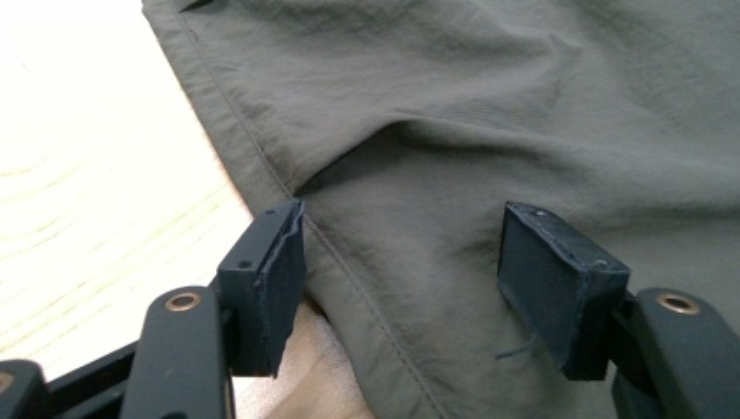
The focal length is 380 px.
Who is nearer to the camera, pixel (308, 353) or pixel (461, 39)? It looks like pixel (308, 353) is nearer.
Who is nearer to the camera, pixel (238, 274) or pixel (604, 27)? It looks like pixel (238, 274) is nearer.
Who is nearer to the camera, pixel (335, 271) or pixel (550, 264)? It looks like pixel (550, 264) is nearer.
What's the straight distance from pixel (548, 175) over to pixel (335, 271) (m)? It's about 0.07 meters.
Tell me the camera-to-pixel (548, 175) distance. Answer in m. 0.11 meters from the camera.
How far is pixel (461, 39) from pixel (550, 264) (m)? Around 0.10 meters, point to point.
